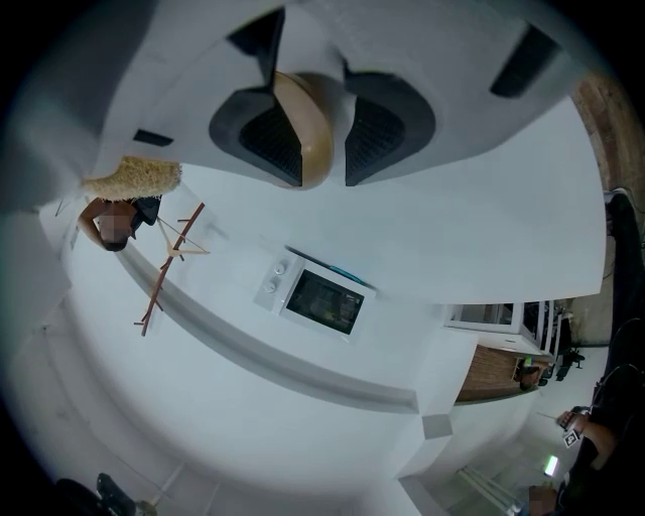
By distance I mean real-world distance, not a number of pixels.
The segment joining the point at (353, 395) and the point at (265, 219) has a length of 1318 mm.
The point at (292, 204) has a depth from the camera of 285 mm.
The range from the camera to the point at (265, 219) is 424 mm.
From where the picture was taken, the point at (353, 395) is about 909 mm away.
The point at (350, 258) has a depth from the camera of 427 mm.
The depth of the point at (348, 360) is 973 mm.
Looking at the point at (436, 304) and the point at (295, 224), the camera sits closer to the point at (295, 224).
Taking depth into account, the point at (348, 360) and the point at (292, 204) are 1117 mm apart.
